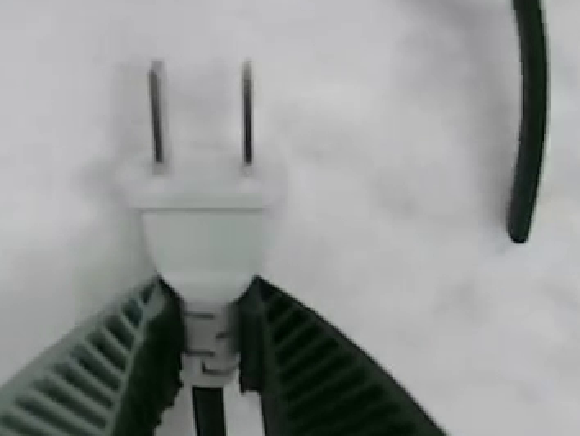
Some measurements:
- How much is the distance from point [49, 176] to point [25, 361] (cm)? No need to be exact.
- 4 cm
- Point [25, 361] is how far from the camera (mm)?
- 130 mm
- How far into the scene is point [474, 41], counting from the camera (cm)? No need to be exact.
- 11 cm
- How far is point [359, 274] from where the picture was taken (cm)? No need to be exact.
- 13 cm
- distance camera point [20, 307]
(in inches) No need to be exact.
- 5 in
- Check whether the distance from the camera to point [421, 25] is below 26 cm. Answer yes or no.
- Yes
